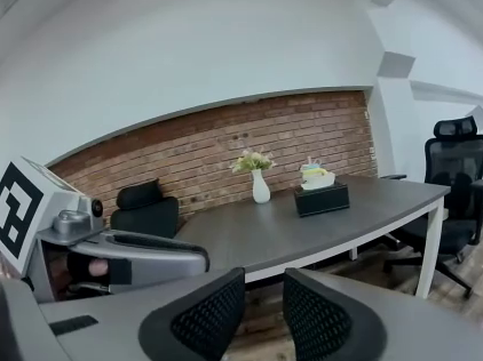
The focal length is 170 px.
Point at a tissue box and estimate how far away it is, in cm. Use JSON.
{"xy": [330, 198], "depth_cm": 64.1}
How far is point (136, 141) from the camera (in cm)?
102.2
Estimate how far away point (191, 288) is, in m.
0.073
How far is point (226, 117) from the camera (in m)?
1.124
